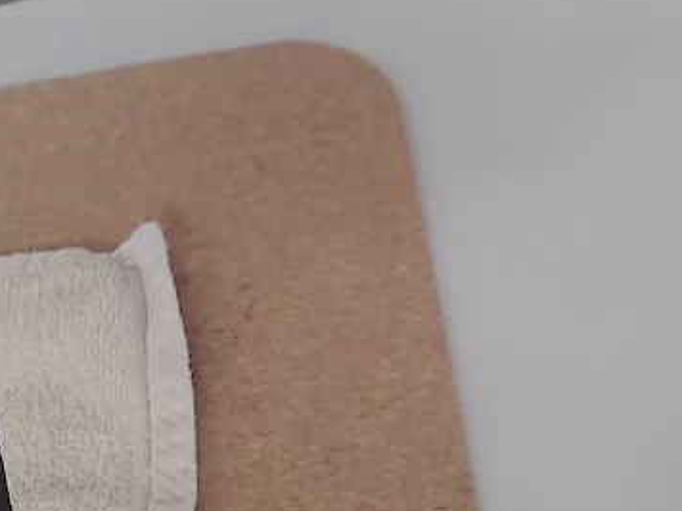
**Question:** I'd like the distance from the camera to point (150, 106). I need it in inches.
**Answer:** approx. 14.7 inches

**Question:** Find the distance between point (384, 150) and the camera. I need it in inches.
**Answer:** approx. 14.0 inches

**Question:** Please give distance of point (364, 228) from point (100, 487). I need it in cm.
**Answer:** approx. 11.7 centimeters

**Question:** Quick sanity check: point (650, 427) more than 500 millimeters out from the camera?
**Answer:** no

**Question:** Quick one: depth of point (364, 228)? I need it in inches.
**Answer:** approx. 13.3 inches

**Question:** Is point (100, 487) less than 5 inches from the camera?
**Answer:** no

